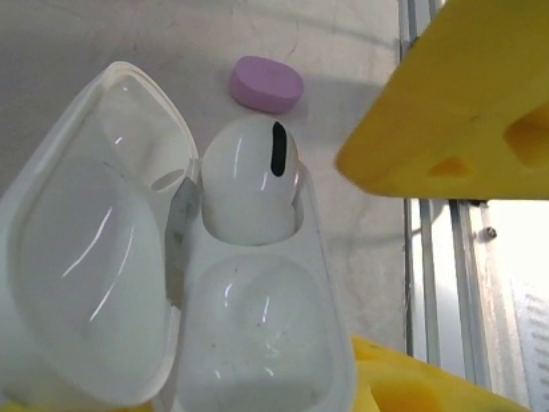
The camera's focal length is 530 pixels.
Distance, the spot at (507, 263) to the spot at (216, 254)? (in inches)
16.6 in
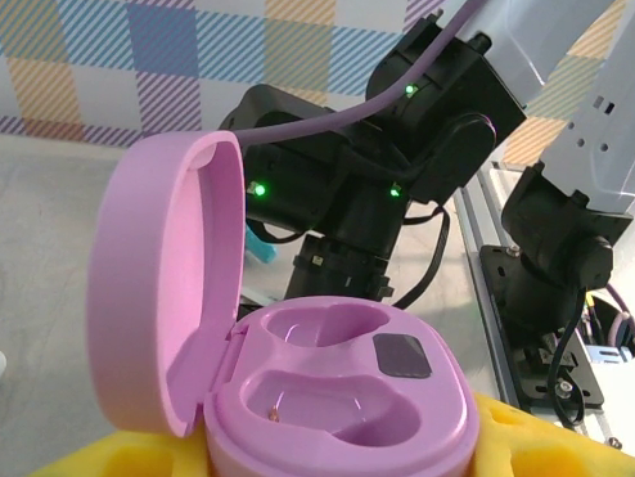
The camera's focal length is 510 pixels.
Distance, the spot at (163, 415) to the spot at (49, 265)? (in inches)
18.9 in
